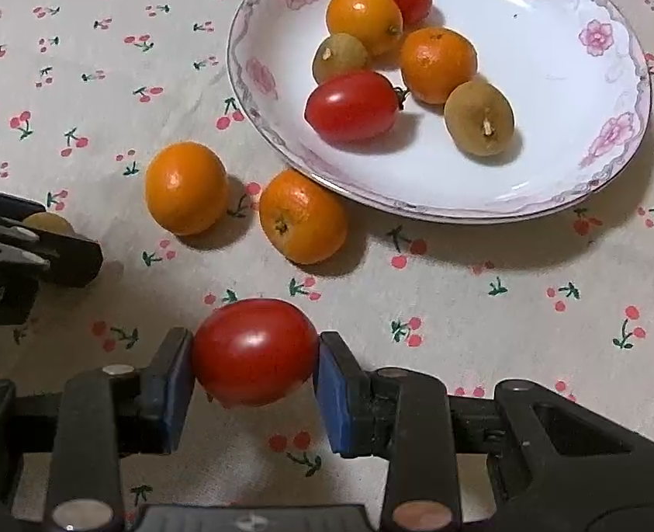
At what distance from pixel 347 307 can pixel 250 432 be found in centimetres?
5.6

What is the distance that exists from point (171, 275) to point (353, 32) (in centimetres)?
13.0

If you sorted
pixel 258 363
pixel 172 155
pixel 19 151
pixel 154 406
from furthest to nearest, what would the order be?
1. pixel 19 151
2. pixel 172 155
3. pixel 258 363
4. pixel 154 406

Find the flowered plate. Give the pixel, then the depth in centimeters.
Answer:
(580, 152), 21.7 centimeters

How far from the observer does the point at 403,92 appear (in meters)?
0.225

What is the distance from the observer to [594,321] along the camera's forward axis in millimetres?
202

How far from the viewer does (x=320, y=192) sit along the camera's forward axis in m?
0.200

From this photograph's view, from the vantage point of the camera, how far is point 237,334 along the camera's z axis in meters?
0.136

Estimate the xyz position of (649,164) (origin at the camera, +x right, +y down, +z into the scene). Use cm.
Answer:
(14.9, -4.2, 23.2)

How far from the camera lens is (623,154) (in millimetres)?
192

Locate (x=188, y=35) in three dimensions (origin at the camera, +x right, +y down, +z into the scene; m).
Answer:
(-0.071, -0.121, 0.281)

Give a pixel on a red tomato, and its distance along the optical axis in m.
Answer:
(254, 352), 0.134 m

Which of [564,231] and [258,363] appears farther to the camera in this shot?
[564,231]

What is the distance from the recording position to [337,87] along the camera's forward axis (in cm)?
21.8

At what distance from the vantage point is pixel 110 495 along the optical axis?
0.062 m

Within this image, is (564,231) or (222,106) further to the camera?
(222,106)

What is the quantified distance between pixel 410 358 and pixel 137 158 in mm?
146

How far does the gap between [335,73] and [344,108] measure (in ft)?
0.082

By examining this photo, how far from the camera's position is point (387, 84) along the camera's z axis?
0.218 m
